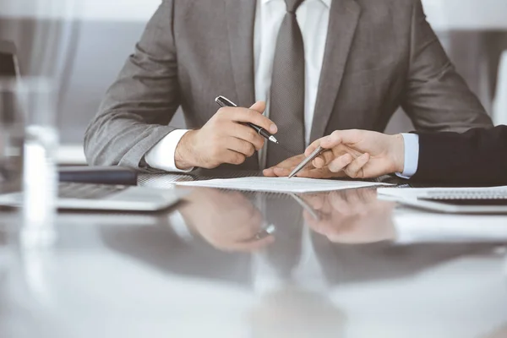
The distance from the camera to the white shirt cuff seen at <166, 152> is 5.7 ft.
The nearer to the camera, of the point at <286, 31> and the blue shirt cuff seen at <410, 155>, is the blue shirt cuff seen at <410, 155>.
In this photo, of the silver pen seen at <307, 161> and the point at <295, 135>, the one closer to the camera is the silver pen seen at <307, 161>.
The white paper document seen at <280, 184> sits 4.5 ft from the camera.
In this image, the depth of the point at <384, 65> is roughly 6.8 ft.
